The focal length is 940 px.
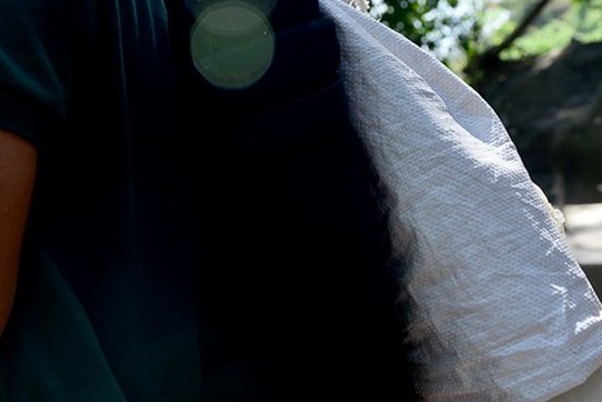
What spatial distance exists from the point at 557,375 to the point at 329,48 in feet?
1.16

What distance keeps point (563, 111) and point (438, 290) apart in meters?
11.2

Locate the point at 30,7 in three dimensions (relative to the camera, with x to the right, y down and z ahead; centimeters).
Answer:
(-20, -14, 68)

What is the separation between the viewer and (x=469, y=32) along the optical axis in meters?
11.3

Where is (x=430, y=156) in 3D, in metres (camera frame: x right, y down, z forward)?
(0.12, -0.04, 0.87)

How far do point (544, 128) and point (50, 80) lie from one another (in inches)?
444

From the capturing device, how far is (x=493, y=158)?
2.98 ft

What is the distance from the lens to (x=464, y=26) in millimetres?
10779

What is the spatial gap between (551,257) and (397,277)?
0.14 meters

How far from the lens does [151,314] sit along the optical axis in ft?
2.69

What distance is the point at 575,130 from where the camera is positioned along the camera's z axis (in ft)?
37.0

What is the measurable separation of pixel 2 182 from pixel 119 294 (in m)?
0.17

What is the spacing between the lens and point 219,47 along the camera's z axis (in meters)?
0.85

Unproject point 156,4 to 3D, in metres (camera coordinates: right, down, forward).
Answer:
(-0.13, -0.18, 0.86)

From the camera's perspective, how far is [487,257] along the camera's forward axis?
861mm

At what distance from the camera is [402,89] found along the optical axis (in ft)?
2.93

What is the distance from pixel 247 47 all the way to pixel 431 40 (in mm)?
5230

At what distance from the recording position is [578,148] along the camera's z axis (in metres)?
11.2
